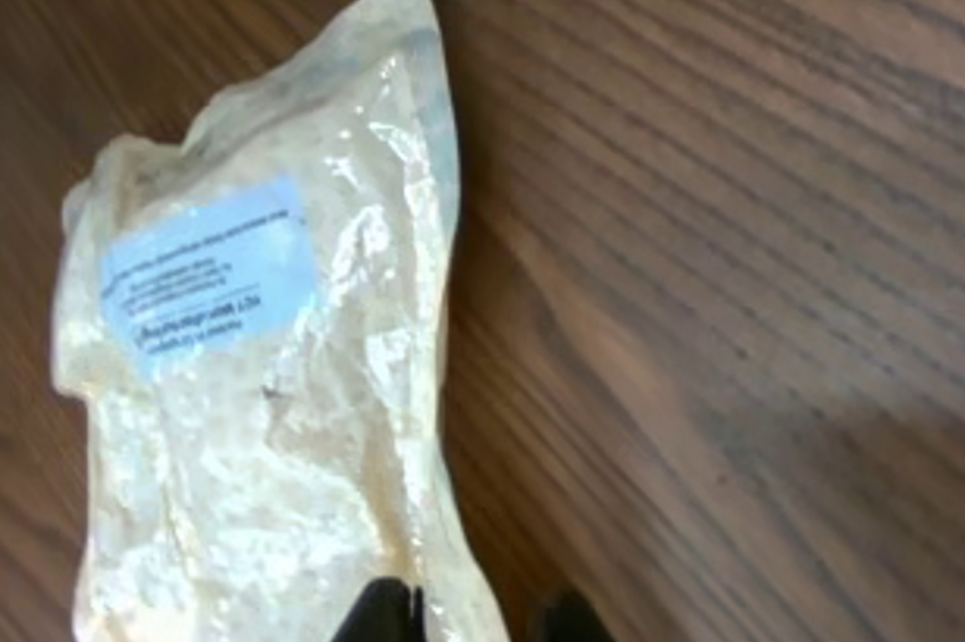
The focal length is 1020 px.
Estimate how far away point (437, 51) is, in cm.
22.8
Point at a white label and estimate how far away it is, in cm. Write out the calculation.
Location: (208, 280)
Opposite edges: (185, 210), (232, 343)
Size in the image = √((232 − 185)² + (343 − 210)²) = 141 px
Real size ≈ 3.3 cm
Distance = focal length × real size ÷ size in the image = 1020 × 3.3 ÷ 141 = 23.9 cm
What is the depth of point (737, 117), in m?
0.212
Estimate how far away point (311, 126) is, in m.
0.229
